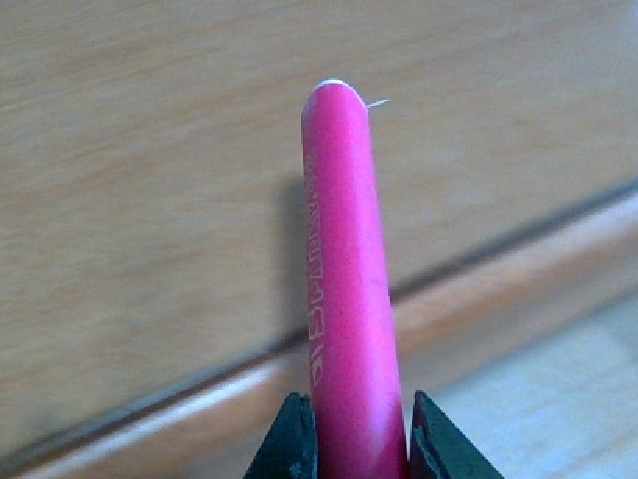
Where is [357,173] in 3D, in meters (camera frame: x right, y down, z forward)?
(0.008, -0.014, 0.135)

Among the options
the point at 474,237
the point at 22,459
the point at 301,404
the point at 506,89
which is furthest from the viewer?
the point at 506,89

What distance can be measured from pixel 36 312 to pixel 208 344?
0.046m

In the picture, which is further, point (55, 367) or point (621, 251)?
point (621, 251)

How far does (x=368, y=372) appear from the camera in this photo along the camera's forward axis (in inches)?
3.97

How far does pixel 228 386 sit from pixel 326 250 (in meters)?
0.045

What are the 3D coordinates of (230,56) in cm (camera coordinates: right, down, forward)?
(-3.3, -6.7, 23.5)

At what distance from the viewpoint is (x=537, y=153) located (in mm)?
201

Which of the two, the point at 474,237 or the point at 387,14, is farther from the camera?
the point at 387,14

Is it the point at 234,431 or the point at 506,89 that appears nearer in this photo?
the point at 234,431

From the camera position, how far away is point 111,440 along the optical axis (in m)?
0.133

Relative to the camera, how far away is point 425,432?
3.47 inches

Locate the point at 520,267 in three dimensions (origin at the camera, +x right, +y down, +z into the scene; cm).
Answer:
(5.5, 0.8, 17.4)

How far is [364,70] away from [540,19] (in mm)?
80

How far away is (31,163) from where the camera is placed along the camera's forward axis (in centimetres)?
19.4

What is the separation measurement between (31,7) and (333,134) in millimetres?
188

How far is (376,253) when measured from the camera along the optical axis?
0.398 feet

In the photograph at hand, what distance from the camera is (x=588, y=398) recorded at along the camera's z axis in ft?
1.202

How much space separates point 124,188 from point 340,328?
105mm

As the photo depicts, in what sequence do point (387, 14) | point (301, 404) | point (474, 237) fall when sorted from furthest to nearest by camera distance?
point (387, 14)
point (474, 237)
point (301, 404)

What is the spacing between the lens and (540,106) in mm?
217

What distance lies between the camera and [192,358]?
5.73 inches
